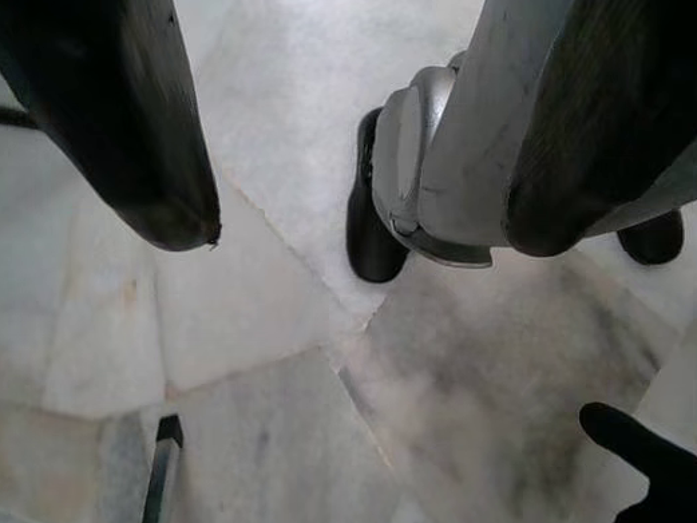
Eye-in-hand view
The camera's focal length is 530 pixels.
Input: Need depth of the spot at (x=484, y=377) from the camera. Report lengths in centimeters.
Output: ~59.3 centimeters
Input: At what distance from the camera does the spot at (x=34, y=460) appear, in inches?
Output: ~23.6 inches
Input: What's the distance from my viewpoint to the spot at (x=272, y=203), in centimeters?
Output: ~60.0 centimeters
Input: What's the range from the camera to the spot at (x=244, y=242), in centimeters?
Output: ~60.1 centimeters
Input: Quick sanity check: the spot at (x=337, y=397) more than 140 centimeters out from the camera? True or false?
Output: false
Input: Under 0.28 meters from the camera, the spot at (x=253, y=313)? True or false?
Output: false
